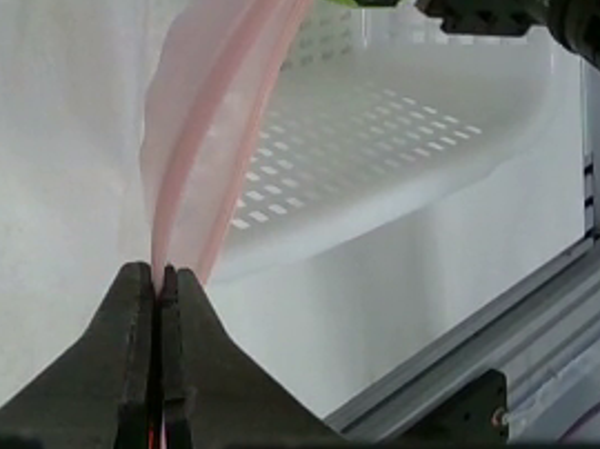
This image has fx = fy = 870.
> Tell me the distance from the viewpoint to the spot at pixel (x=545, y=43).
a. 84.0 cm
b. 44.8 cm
b
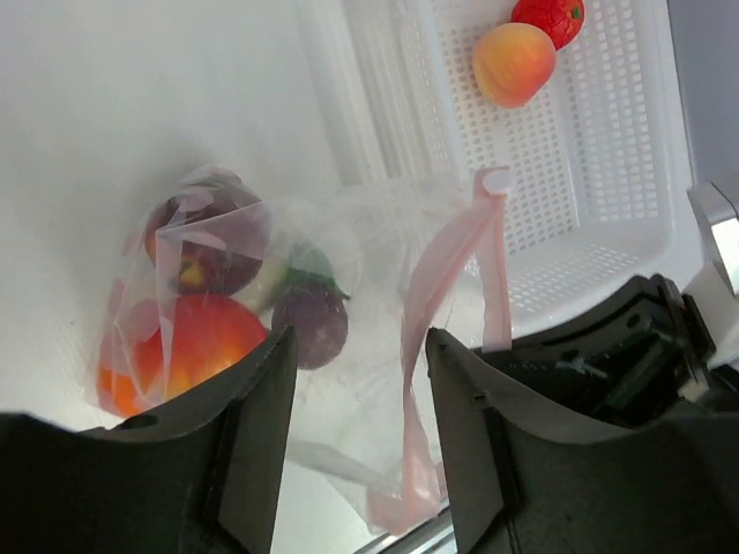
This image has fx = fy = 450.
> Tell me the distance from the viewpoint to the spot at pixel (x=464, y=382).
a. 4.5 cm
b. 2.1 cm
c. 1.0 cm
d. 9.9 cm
d
